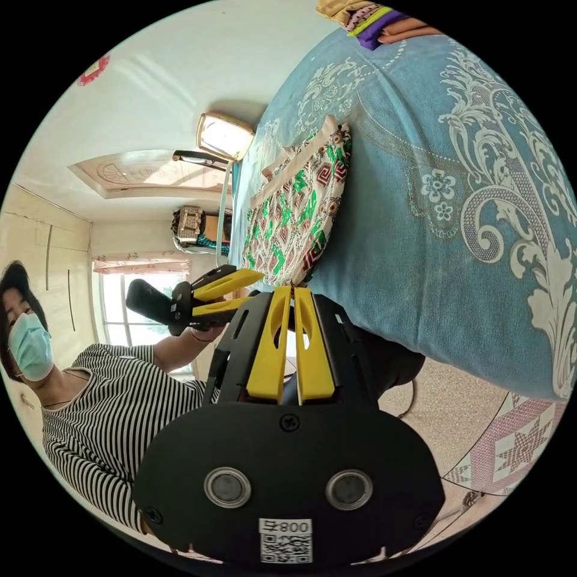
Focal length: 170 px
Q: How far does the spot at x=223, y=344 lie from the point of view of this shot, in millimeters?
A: Approximately 76mm.
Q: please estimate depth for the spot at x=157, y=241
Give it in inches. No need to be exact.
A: Approximately 93in.
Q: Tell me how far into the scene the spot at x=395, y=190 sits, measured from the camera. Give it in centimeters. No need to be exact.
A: Approximately 15cm.
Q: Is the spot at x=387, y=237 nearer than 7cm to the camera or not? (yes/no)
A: No.
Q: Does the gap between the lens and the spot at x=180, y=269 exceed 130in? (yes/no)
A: No.
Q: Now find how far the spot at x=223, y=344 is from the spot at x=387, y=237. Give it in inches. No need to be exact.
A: Approximately 7in.
